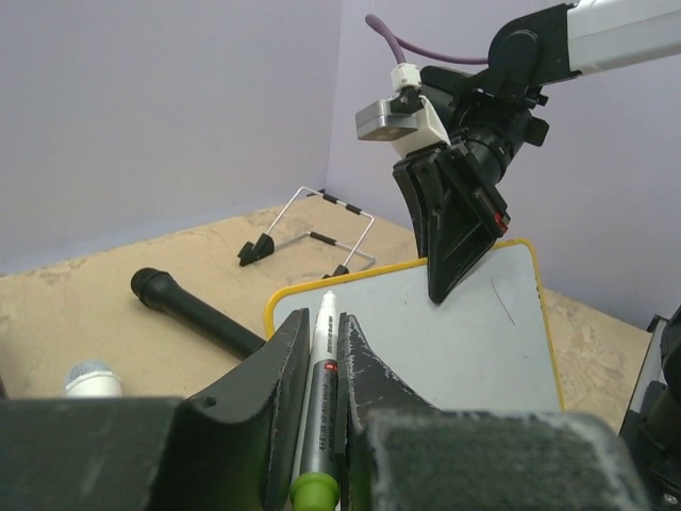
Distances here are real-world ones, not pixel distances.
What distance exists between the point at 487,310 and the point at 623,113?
0.44 metres

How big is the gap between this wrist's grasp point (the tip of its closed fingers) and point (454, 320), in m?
0.24

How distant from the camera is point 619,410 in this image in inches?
18.61

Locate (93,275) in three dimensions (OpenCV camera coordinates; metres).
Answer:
(-0.363, 0.023, 0.587)

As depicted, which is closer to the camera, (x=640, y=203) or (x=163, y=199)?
(x=640, y=203)

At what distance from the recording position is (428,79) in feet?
1.34

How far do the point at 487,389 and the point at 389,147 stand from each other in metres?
0.63

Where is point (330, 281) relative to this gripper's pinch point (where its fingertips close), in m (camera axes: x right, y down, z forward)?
(-0.004, -0.008, 0.156)

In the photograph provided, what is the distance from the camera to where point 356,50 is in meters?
0.87

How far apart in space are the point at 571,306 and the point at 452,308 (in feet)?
1.35

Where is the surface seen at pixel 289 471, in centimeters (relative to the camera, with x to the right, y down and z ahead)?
(-1.3, 4.6, 9.0)

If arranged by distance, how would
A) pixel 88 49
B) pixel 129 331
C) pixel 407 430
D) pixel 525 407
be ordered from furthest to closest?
pixel 88 49, pixel 129 331, pixel 525 407, pixel 407 430

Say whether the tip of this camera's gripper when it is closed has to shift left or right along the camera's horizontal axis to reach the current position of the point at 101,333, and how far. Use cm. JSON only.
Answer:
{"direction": "left", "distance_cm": 28.1}

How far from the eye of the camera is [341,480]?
8.8 centimetres

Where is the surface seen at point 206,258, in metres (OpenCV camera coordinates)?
(-0.226, -0.001, 0.667)

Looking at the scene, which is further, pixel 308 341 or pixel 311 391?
pixel 308 341

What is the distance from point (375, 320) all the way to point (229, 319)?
0.23 metres

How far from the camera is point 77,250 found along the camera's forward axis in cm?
63.2

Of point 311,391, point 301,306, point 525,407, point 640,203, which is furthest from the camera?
point 640,203

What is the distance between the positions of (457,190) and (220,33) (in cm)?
54.5

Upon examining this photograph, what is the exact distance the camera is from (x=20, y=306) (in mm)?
512

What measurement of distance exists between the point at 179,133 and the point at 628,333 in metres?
0.78

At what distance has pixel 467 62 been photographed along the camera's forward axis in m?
0.51

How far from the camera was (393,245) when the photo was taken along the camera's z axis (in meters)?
0.79

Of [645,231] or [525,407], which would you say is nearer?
[525,407]

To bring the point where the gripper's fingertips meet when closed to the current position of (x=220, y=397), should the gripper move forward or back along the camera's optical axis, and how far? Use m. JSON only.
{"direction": "back", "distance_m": 0.072}

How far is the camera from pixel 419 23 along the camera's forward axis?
0.77 meters
